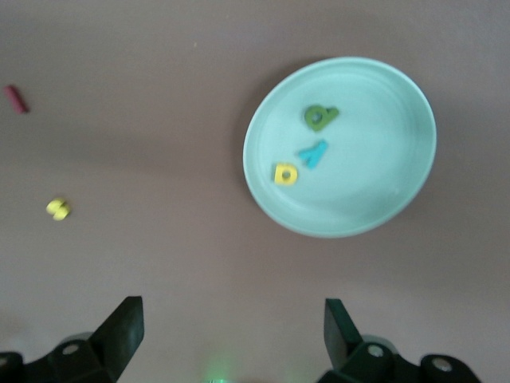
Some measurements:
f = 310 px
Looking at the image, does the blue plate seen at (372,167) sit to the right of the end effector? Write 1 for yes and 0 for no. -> 1
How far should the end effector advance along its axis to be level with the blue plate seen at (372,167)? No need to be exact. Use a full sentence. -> Ignoring sideways offset, the blue plate seen at (372,167) is ahead of the fingertips along the tool axis by 19 cm.
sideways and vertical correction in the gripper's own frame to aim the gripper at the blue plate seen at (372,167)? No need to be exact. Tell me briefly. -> Shift 14 cm right and 7 cm up.
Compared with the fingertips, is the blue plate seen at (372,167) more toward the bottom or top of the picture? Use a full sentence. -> The blue plate seen at (372,167) is nearer the top of the picture than the fingertips.
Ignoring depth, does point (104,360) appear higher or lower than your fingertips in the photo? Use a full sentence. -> In the photo, point (104,360) appears lower than the fingertips.
